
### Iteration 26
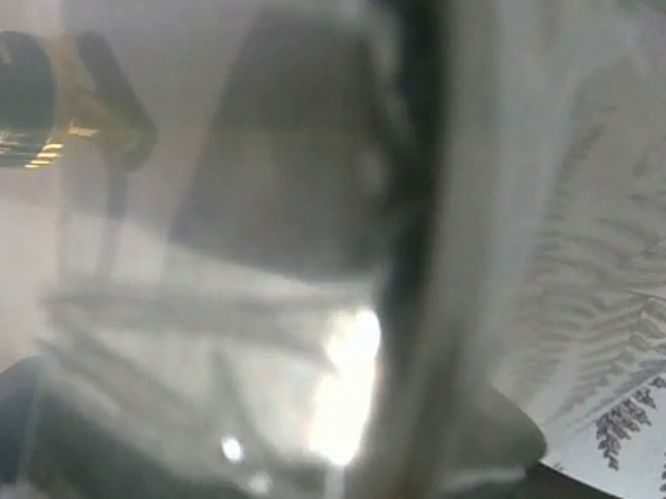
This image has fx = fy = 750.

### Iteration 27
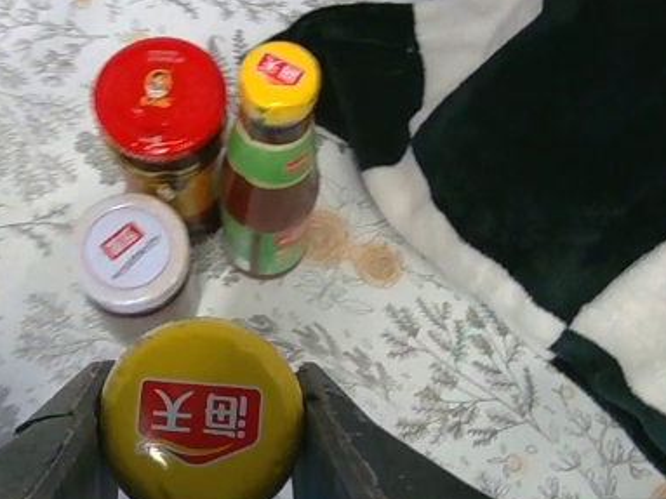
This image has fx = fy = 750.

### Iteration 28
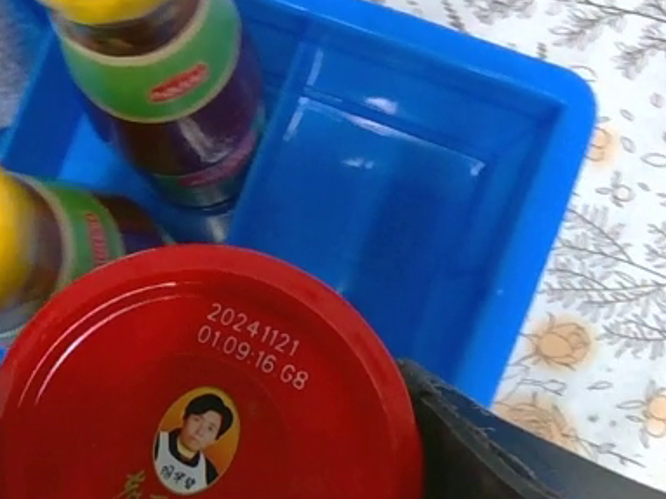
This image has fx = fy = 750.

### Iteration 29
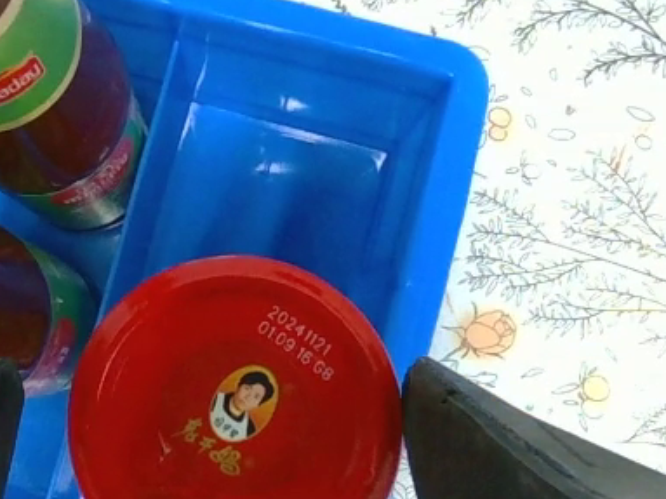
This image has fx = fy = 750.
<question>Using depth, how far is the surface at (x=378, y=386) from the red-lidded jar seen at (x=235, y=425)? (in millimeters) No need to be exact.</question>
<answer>28</answer>
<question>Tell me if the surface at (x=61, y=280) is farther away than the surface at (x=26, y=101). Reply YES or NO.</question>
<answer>YES.</answer>
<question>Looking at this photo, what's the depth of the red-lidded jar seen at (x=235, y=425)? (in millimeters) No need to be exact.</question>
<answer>141</answer>
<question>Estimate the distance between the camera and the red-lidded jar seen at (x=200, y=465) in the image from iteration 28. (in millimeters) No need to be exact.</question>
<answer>108</answer>
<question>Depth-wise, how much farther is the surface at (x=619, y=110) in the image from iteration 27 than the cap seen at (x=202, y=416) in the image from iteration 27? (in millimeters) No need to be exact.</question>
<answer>233</answer>
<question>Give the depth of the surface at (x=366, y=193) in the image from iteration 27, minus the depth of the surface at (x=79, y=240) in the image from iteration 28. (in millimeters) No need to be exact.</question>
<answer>353</answer>
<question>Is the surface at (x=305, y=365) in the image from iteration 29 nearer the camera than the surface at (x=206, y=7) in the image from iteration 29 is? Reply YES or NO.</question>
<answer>YES.</answer>
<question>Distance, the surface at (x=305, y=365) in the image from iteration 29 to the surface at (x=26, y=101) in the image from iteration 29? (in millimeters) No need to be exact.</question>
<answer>77</answer>
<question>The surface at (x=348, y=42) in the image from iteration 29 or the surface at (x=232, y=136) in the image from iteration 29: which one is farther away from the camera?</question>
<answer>surface at (x=232, y=136) in the image from iteration 29</answer>
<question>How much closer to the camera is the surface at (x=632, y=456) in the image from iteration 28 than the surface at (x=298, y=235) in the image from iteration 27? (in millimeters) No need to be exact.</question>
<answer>101</answer>
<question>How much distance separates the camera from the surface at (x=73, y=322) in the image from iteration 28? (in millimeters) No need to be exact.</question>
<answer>107</answer>
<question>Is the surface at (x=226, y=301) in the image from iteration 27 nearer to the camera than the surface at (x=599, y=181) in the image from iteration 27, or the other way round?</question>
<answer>surface at (x=599, y=181) in the image from iteration 27</answer>
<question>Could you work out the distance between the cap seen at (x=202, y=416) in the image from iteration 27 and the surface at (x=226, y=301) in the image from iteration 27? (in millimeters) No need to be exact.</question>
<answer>356</answer>
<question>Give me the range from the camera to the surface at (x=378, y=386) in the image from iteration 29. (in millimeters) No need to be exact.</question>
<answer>145</answer>
